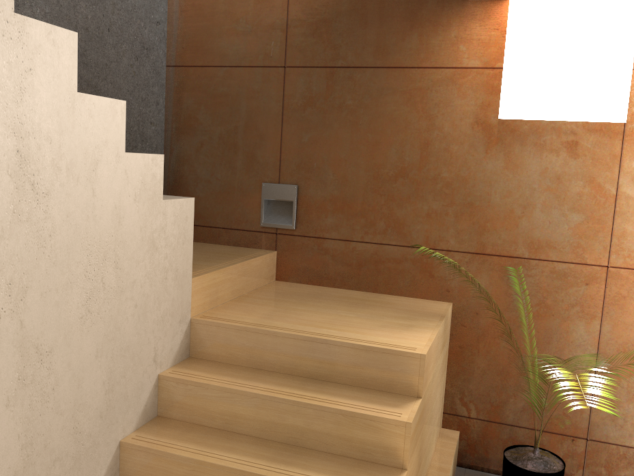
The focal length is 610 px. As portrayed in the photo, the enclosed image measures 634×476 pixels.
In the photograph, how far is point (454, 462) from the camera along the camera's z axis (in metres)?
3.23

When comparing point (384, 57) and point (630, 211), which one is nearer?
point (630, 211)

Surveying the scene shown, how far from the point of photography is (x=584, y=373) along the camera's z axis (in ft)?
10.3

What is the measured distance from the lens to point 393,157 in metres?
3.35

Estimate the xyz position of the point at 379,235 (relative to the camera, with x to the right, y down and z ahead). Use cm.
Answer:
(35, -2, 342)

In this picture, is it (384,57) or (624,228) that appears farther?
(384,57)

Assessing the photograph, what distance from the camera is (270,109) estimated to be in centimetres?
355

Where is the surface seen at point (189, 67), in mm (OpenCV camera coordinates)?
(-780, -1038, 3688)

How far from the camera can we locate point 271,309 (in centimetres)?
294

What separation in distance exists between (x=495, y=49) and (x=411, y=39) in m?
0.44

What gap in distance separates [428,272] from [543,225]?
2.13ft

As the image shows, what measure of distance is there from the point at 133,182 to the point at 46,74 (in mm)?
540

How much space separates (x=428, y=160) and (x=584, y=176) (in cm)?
79

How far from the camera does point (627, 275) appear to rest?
120 inches

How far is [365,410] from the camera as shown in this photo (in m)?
2.26

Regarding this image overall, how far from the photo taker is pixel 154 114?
12.0 ft

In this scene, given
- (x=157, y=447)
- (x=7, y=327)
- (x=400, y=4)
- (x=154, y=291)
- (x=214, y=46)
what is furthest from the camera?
(x=214, y=46)

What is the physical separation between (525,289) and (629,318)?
0.51 metres

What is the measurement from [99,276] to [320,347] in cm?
94

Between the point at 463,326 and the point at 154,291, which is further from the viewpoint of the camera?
the point at 463,326

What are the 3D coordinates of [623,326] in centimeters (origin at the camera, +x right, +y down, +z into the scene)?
(155, 45, 307)

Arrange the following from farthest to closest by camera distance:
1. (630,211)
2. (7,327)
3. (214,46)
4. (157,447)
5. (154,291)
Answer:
(214,46)
(630,211)
(154,291)
(157,447)
(7,327)

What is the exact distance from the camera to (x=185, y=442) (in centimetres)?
230
